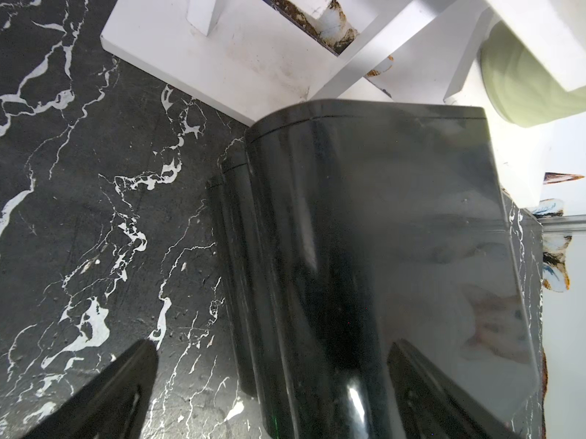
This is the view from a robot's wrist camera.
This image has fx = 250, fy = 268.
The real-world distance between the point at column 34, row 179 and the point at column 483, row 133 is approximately 35.2 centimeters.
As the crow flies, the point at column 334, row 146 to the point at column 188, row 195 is 18.8 centimeters.
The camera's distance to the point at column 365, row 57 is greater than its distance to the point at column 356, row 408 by 13.1 centimeters.
